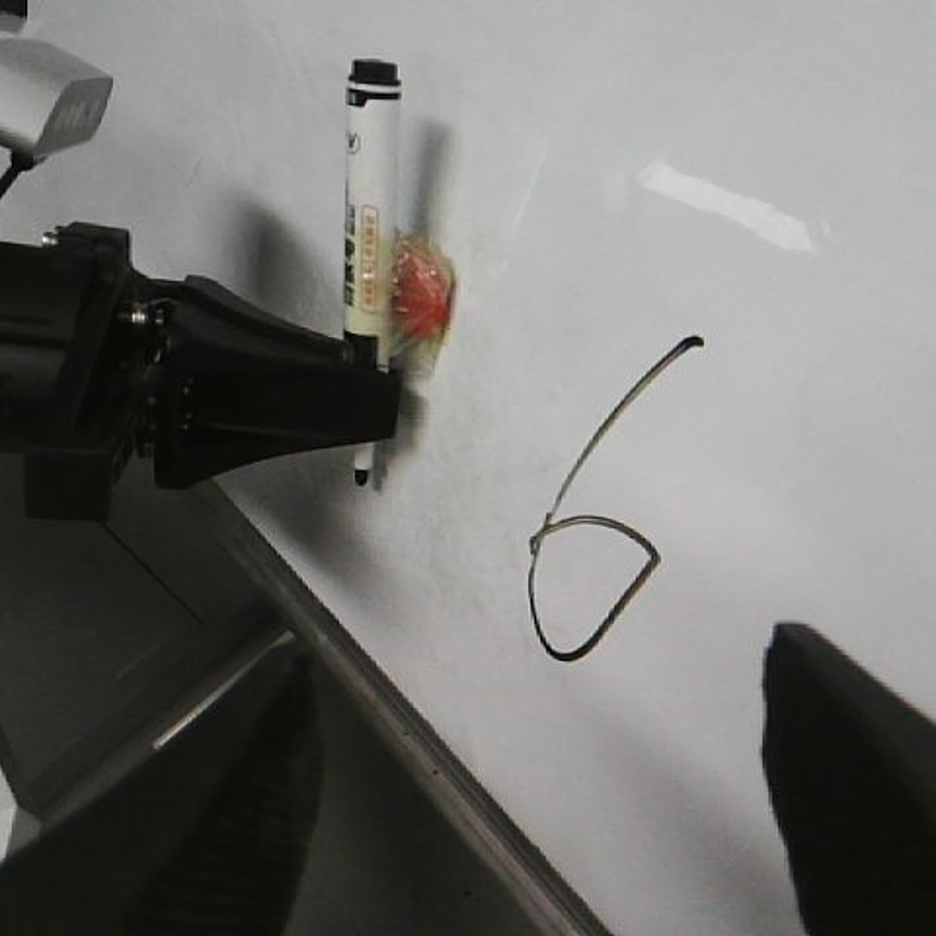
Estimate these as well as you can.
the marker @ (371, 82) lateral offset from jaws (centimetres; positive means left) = 4.5
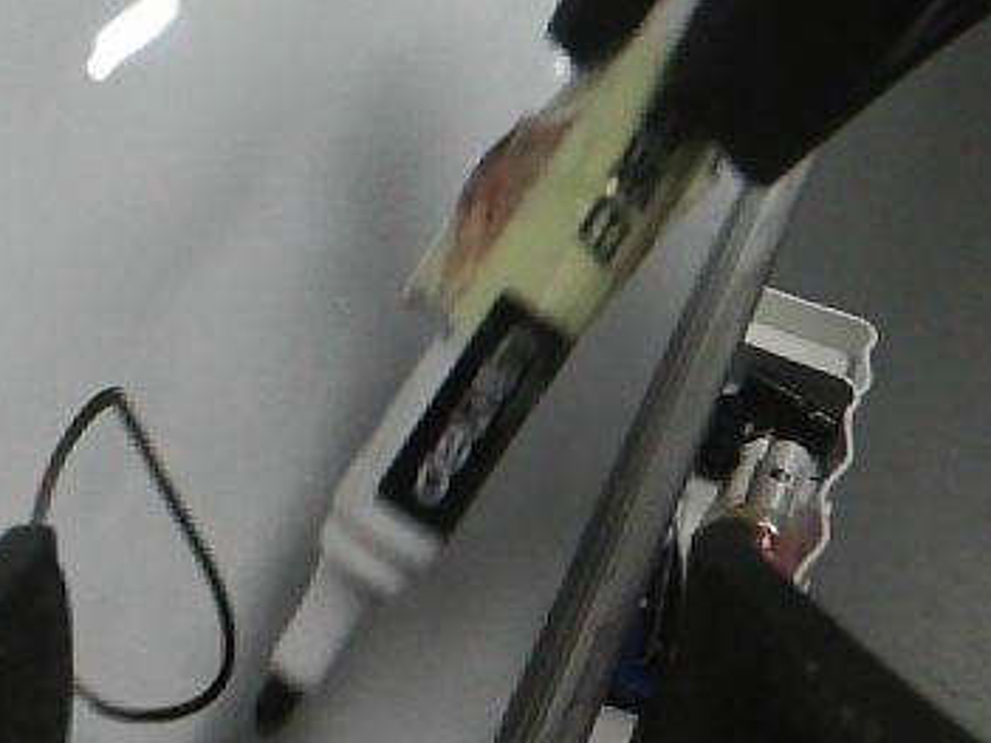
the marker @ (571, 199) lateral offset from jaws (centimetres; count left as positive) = -2.5
